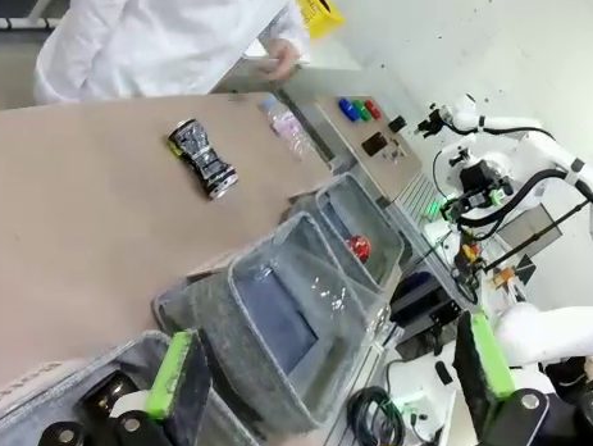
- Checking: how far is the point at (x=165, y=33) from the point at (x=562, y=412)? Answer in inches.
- ~32.5 in
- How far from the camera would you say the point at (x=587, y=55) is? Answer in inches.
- ~104.7 in
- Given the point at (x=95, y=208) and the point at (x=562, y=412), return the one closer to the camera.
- The point at (x=562, y=412)
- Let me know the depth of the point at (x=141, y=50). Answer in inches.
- ~29.6 in
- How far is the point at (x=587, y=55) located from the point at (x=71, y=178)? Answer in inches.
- ~131.3 in
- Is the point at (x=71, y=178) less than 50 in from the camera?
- Yes
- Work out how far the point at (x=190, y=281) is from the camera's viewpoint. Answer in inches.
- ~23.4 in
